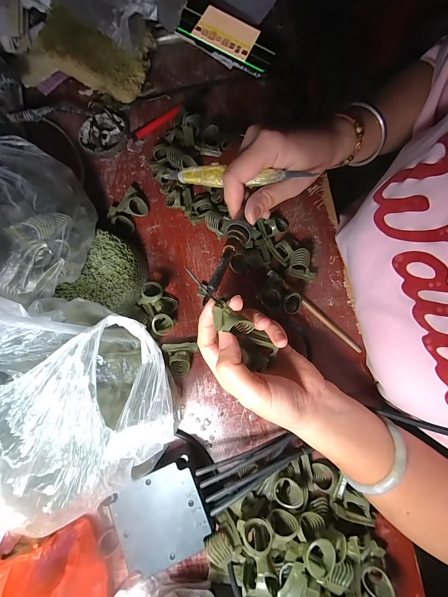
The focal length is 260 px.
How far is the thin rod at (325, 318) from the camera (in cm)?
30.9
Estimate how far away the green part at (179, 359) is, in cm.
29.3
